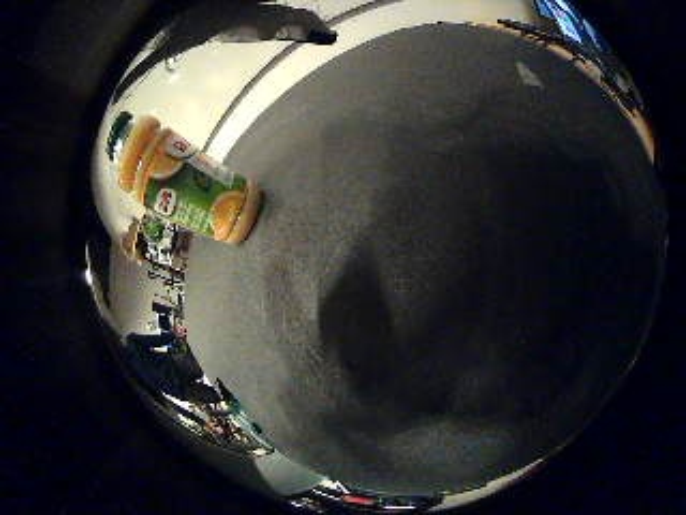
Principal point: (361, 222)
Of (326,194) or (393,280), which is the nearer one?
(393,280)

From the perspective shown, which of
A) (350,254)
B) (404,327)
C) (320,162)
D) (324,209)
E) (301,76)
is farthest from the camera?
(301,76)

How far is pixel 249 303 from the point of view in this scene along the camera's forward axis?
99 millimetres

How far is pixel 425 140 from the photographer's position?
0.291ft

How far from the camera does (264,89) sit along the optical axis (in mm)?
505

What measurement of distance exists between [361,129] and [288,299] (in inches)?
5.12

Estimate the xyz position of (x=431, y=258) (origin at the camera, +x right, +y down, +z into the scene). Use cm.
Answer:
(2.4, 1.7, 6.2)

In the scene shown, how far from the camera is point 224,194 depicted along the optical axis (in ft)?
0.355

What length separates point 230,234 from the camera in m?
0.121

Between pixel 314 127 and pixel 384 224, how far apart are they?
0.156m

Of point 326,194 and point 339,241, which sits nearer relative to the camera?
point 339,241

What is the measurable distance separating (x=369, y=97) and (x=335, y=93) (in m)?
0.092

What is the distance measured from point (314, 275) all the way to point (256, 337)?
0.074 m

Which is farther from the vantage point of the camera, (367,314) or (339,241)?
(339,241)

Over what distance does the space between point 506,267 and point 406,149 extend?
0.079 m

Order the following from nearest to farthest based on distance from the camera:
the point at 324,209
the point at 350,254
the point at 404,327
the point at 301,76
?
the point at 404,327
the point at 350,254
the point at 324,209
the point at 301,76

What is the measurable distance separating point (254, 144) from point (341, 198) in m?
0.367

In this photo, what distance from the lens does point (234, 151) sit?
48.8 cm

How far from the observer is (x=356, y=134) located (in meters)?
0.121

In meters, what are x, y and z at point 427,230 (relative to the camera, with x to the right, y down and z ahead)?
(0.024, 0.006, 0.068)

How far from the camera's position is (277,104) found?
439 mm

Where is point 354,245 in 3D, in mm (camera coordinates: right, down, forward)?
(-8, 14, 80)

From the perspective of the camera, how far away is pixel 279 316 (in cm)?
8.2
